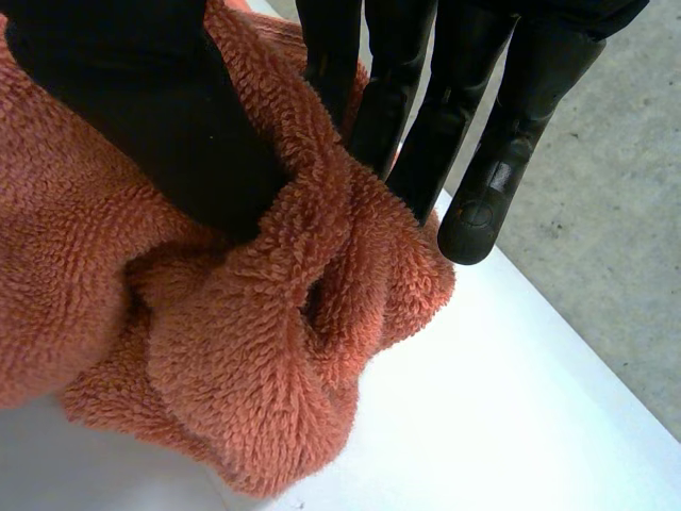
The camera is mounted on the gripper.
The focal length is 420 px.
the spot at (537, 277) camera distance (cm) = 58
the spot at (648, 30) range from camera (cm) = 48
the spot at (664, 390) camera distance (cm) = 52
